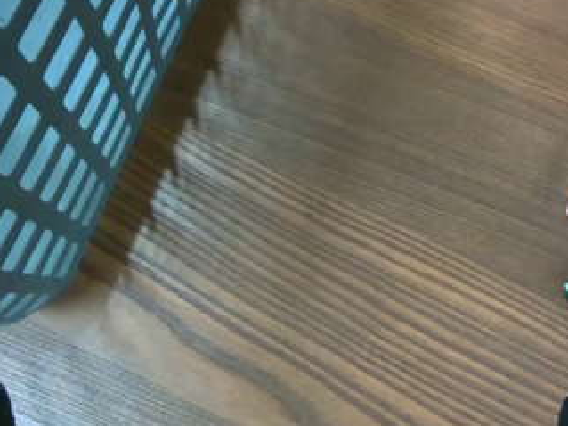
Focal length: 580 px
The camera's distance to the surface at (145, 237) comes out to 14.6 inches.
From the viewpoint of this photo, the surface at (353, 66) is 15.5 inches away.
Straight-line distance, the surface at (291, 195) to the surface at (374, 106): 3.3 inches.
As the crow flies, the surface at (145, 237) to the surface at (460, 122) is 8.7 inches.
